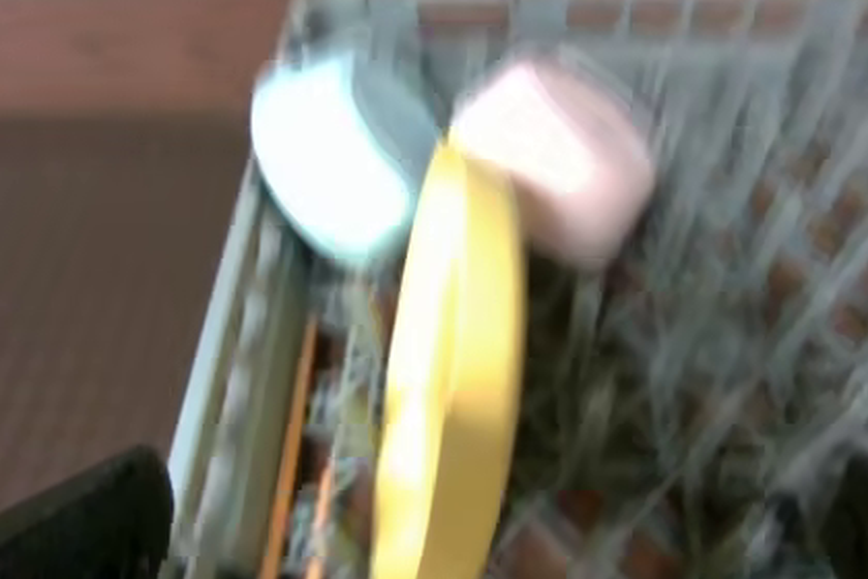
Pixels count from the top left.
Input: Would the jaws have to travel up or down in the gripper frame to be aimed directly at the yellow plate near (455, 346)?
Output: Down.
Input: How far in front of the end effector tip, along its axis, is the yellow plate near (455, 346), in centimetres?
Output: 8.2 centimetres.
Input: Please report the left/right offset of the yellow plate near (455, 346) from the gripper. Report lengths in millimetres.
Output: Left: 11 millimetres.
